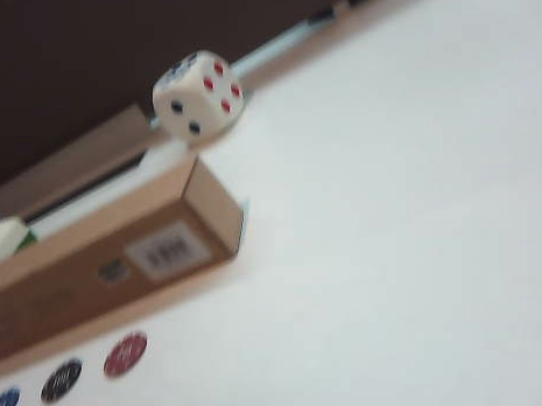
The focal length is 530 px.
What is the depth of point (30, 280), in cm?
44.0
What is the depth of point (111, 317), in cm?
44.5
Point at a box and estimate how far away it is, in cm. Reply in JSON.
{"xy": [175, 228], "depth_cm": 38.9}
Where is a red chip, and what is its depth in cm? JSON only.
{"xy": [128, 351], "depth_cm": 38.9}
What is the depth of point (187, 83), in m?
0.591
